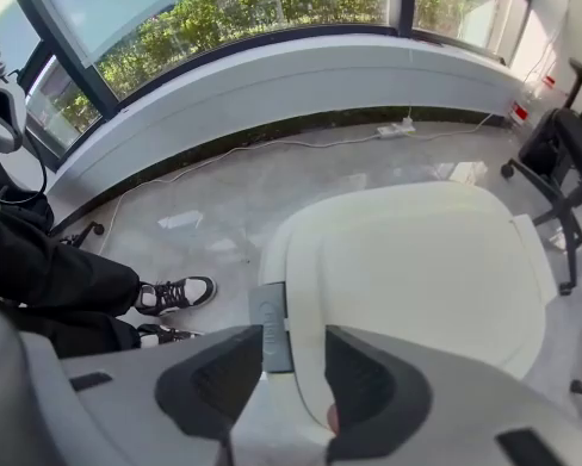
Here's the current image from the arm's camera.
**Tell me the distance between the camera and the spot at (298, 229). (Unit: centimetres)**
The picture puts the spot at (298, 229) at a depth of 15.1 cm.

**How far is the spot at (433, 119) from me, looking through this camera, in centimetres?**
The distance from the camera to the spot at (433, 119) is 70.3 cm.

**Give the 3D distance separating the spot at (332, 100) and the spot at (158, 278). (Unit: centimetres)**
The spot at (332, 100) and the spot at (158, 278) are 103.2 cm apart.

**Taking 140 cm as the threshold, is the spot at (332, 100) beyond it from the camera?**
no

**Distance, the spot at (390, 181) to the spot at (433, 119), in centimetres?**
Measured point to point, the spot at (390, 181) and the spot at (433, 119) are 57.0 cm apart.

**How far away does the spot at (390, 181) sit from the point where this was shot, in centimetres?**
The spot at (390, 181) sits 60.4 cm from the camera.

